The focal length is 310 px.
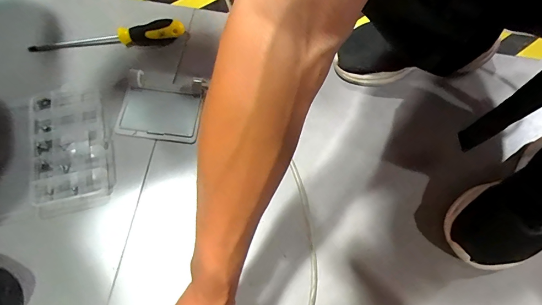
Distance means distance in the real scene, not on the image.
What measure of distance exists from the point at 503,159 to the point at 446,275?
0.201 m

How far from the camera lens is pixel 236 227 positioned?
0.736 feet

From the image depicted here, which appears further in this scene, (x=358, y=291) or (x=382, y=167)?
(x=382, y=167)

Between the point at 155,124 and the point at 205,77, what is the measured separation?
0.352ft

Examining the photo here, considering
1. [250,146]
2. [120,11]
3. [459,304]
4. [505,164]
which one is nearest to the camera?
[250,146]

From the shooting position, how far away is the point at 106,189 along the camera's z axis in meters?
0.432

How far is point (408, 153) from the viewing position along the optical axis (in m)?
0.481

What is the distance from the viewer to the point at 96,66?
0.507 metres

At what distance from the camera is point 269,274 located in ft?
1.331

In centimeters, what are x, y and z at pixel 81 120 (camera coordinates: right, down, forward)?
(-27.7, -4.7, 45.8)

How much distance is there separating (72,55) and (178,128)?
0.727 ft

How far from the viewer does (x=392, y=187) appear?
455mm

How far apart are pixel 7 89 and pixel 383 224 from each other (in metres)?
0.611

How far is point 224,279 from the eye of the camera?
9.86 inches

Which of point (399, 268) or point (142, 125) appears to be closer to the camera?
point (399, 268)

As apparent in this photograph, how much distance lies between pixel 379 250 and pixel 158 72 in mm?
420

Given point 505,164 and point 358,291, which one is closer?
point 358,291

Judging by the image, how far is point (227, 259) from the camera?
0.241m

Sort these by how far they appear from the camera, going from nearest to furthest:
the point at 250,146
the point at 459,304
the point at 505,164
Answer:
the point at 250,146, the point at 459,304, the point at 505,164

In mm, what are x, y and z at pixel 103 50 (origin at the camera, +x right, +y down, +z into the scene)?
(-272, -166, 510)

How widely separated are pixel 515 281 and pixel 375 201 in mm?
206

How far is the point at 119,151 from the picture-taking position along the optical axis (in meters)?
0.450

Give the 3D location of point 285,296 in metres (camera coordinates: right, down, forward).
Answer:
(0.019, 0.186, 0.404)
